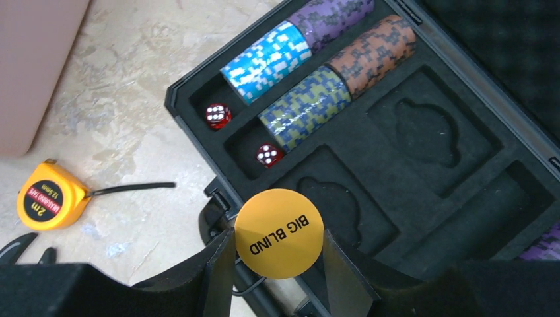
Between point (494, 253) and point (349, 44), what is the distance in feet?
0.64

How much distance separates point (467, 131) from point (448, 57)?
6.4 cm

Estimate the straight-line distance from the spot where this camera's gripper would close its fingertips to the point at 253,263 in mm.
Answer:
23

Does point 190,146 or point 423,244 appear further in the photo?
point 190,146

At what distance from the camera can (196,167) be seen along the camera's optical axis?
288 millimetres

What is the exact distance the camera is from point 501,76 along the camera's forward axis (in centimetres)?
22.9

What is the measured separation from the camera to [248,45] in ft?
0.80

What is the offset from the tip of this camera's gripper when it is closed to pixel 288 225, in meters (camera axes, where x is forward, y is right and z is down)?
(0.004, 0.004, -0.003)

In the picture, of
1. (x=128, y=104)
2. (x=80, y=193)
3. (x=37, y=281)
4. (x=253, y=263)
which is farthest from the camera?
(x=128, y=104)

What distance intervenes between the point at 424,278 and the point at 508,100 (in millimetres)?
156

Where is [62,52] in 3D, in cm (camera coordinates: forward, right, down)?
(29.7, -23.4, -11.5)

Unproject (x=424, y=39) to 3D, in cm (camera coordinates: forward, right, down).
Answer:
(23.7, 11.6, -10.2)

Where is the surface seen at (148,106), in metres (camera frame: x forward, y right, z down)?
(0.300, -0.143, -0.058)

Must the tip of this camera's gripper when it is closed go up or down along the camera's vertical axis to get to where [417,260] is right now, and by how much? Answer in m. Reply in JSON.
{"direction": "down", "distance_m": 0.044}

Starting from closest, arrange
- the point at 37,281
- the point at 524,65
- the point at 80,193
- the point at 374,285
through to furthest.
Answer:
1. the point at 37,281
2. the point at 374,285
3. the point at 524,65
4. the point at 80,193

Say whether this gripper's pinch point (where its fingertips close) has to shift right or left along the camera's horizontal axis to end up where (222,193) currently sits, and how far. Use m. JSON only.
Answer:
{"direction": "left", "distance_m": 0.048}

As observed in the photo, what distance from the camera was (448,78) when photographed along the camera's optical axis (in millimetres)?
233

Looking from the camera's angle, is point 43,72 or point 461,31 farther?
point 43,72

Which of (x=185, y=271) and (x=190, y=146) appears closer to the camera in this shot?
(x=185, y=271)

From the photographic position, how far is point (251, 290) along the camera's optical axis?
0.25m

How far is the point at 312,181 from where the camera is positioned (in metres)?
0.24

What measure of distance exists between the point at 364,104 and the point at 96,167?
0.897 feet

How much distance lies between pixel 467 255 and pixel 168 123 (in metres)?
0.30

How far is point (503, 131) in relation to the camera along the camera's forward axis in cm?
22.4

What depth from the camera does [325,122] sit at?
0.23m

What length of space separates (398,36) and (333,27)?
0.05m

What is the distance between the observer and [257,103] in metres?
0.24
